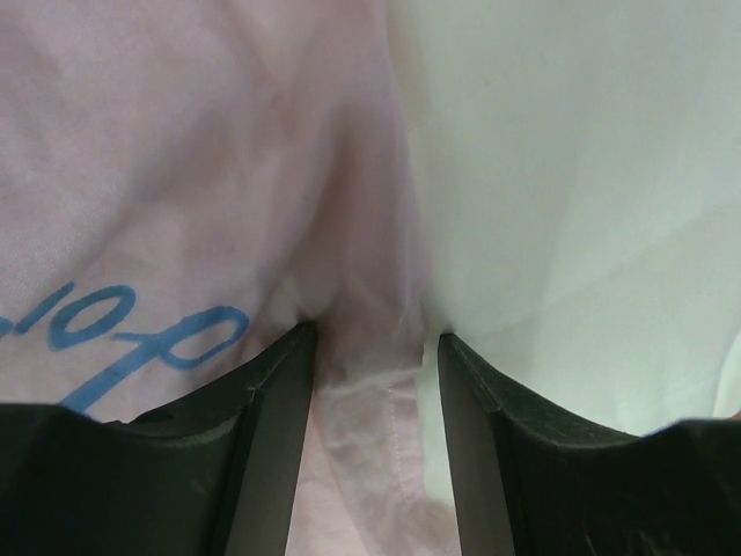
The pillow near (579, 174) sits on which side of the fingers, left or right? Right
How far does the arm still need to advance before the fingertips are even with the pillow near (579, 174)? 0.7 inches
